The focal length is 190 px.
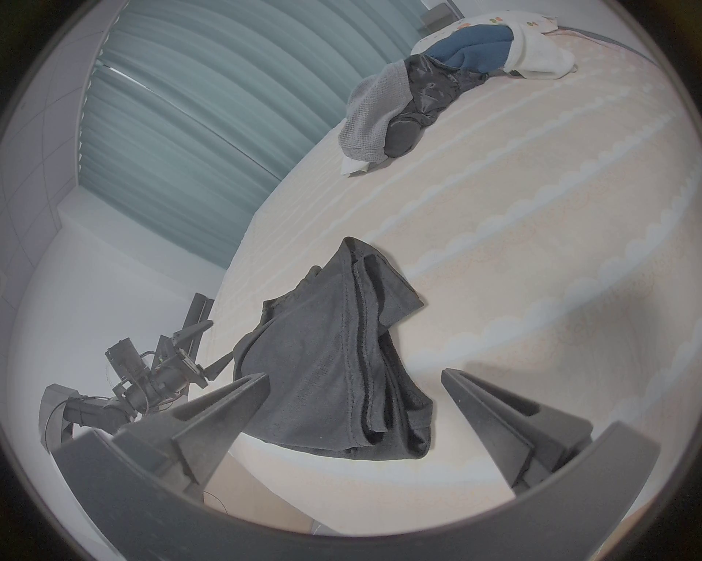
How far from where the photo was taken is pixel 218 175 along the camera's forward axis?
132.5 centimetres

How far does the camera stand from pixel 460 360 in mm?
107

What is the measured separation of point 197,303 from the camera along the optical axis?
6.270 feet

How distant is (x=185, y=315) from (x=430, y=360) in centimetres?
268.0

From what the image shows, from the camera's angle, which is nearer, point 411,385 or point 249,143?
point 411,385

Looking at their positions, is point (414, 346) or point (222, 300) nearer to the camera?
point (414, 346)

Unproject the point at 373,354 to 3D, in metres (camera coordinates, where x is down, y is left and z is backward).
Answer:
(0.055, -0.017, -0.136)

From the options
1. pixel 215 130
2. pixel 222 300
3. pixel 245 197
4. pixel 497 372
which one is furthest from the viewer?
pixel 245 197

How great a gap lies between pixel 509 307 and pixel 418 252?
9.1 centimetres

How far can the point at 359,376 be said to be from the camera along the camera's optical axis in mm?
128

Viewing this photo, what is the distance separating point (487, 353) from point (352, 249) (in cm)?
15.2

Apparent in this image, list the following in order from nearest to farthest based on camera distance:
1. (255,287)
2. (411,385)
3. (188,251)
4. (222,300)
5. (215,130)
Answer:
1. (411,385)
2. (255,287)
3. (222,300)
4. (215,130)
5. (188,251)

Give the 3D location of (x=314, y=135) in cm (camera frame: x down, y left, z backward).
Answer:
(-107.8, 26.6, -117.9)

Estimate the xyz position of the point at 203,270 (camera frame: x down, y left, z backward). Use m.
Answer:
(-0.142, 1.914, -2.087)

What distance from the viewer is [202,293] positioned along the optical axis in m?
2.00

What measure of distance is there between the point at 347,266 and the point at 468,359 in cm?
13.1

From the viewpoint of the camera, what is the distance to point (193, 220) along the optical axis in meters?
1.64

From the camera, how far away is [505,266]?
10.9 cm

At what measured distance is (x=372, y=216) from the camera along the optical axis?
242mm

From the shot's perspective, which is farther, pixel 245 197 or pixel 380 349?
pixel 245 197

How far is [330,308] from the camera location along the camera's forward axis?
0.19 m

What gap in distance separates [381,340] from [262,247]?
0.58 m

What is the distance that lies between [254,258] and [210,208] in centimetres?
156.8
